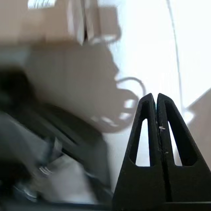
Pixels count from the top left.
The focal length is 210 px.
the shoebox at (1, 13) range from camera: 38.5 centimeters
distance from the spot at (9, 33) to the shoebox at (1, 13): 3.2 centimeters
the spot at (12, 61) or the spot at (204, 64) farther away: the spot at (12, 61)
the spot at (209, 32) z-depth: 47.2 centimeters
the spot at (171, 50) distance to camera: 50.9 centimeters
